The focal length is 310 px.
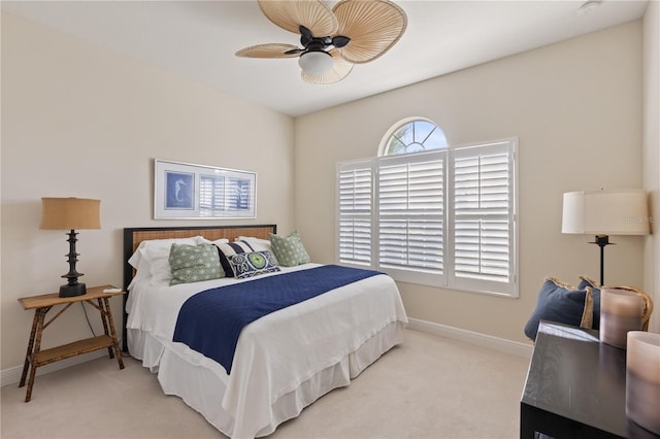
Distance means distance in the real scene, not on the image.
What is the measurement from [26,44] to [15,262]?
1.71 m

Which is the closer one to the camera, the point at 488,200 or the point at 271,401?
the point at 271,401

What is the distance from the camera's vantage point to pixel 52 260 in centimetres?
255

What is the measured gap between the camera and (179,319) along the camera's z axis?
2.15 metres

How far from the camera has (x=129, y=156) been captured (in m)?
3.00

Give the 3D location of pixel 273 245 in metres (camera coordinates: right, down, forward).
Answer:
(-0.66, 0.31, 3.64)

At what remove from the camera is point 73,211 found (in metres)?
2.33

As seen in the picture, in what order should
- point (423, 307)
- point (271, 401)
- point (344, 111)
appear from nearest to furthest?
point (271, 401) < point (423, 307) < point (344, 111)

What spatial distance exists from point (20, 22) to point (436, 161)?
380 cm

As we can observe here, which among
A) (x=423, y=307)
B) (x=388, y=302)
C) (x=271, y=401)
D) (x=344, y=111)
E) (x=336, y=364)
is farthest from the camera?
(x=344, y=111)

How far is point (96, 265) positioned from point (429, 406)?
300 cm

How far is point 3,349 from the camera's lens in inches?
92.4

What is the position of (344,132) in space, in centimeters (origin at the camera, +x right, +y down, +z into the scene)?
(20, -118, 417)

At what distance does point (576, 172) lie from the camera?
2602 millimetres

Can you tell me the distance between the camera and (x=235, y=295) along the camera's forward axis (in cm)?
222

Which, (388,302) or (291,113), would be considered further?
(291,113)

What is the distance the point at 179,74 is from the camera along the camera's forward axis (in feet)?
10.9

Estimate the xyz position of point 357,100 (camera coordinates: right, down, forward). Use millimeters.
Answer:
(357, -1556, 4035)

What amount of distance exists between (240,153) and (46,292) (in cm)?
238

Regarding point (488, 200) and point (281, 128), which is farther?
point (281, 128)

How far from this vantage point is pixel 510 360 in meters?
2.78

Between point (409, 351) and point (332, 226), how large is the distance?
1.94 meters

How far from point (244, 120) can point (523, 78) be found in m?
3.13
